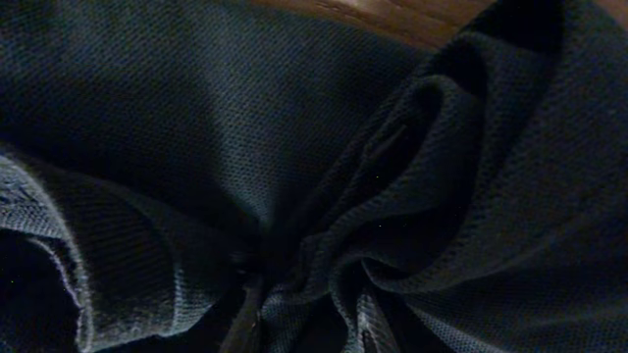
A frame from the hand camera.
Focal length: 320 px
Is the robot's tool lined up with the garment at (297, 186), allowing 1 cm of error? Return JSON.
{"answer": false}

